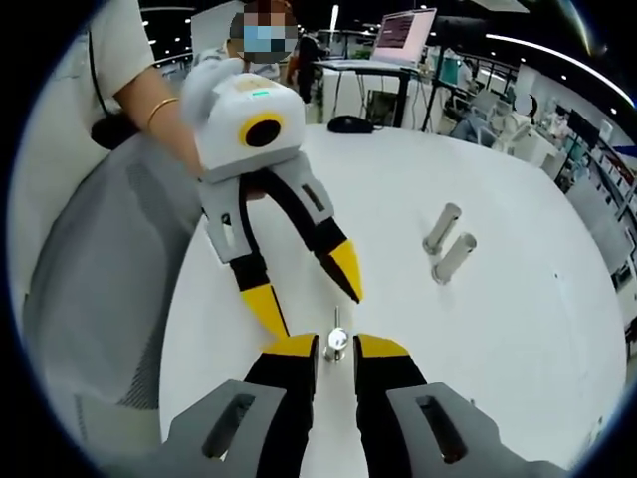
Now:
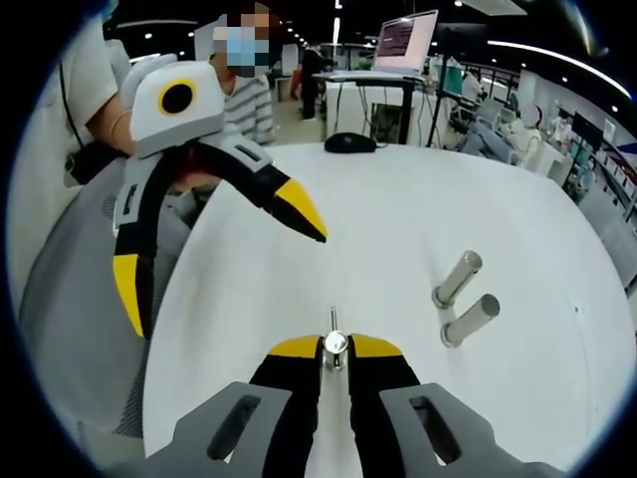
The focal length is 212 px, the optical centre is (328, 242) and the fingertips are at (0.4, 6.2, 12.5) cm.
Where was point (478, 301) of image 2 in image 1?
[458, 238]
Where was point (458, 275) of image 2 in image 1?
[442, 223]
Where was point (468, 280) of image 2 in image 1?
[451, 226]
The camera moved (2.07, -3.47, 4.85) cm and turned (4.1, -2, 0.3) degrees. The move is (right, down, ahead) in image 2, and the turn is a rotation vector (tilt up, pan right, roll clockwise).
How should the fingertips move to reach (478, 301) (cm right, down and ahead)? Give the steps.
Same point in image 1: (458, 238)
Lens distortion: too large to triangulate
Depth by eye ≈ 12.0 cm
Right of the camera ≈ 10.7 cm
Down from the camera ≈ 4.2 cm
Offset = (right, down, depth) − fingertips = (10.7, 4.2, 12.0) − (0.4, 6.2, 12.5) = (10.3, -2.0, -0.5) cm
Is that point where the fingertips would close? no
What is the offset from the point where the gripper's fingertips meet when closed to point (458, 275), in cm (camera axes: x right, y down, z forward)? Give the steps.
Same point in image 1: (442, 223)
Lens distortion: too large to triangulate
Depth by eye ≈ 15.2 cm
Right of the camera ≈ 10.8 cm
Down from the camera ≈ 2.7 cm
Offset = (right, down, depth) − fingertips = (10.8, 2.7, 15.2) − (0.4, 6.2, 12.5) = (10.4, -3.5, 2.7) cm
Is that point where the fingertips would close? no
